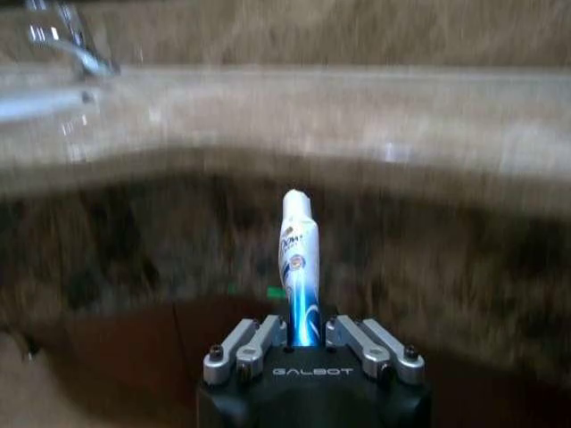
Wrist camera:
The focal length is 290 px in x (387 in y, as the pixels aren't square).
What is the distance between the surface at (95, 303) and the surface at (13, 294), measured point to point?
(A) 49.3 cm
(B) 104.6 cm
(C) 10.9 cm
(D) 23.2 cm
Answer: (C) 10.9 cm
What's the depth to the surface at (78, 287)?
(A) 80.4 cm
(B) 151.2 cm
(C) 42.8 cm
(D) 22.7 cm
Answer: (C) 42.8 cm
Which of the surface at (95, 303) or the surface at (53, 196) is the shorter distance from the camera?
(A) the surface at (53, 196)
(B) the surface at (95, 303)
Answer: (A) the surface at (53, 196)
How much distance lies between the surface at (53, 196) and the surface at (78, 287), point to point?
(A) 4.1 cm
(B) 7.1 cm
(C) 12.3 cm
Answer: (C) 12.3 cm
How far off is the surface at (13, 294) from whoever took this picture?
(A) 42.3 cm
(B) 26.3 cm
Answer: (A) 42.3 cm
